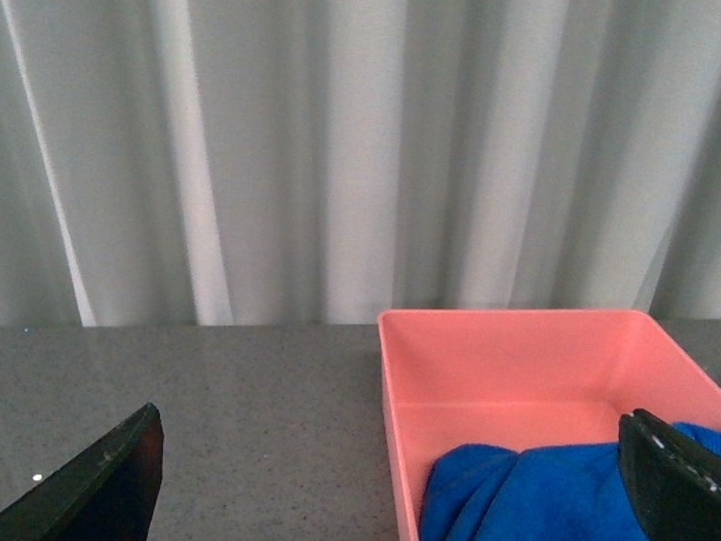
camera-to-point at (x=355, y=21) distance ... 54.1 cm
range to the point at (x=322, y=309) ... 68.5 cm
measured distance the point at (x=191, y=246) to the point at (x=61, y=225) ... 14.8 cm
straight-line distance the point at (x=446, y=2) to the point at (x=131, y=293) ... 47.5 cm
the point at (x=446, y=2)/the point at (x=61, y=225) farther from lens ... The point at (x=61, y=225)
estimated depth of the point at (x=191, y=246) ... 63.3 cm
